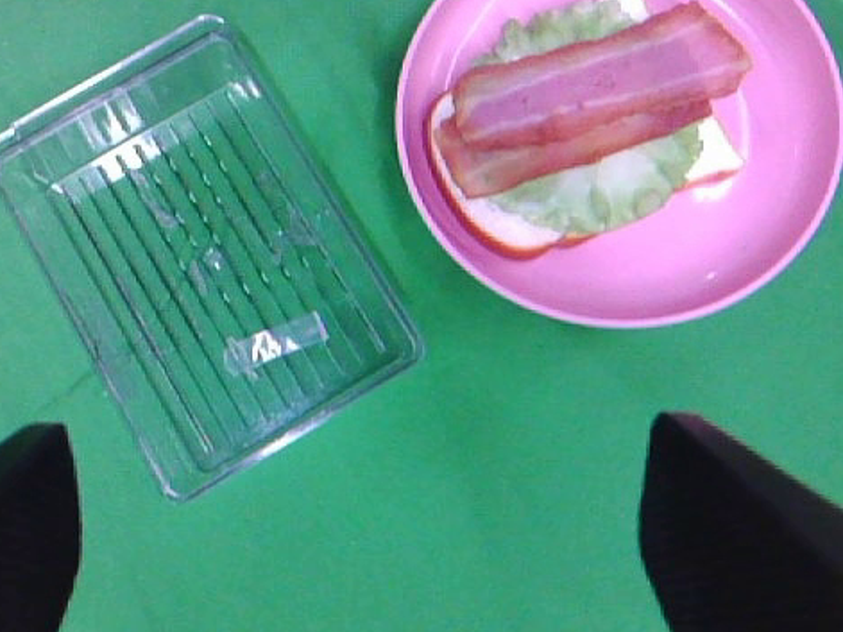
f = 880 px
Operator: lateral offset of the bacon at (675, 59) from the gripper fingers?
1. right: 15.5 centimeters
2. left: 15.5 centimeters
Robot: 1
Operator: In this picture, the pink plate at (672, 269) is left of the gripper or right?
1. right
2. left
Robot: 1
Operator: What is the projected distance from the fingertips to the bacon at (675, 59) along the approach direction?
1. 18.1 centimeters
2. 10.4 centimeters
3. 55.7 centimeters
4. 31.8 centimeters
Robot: 4
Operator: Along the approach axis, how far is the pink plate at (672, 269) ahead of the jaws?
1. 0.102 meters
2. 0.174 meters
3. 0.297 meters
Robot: 3
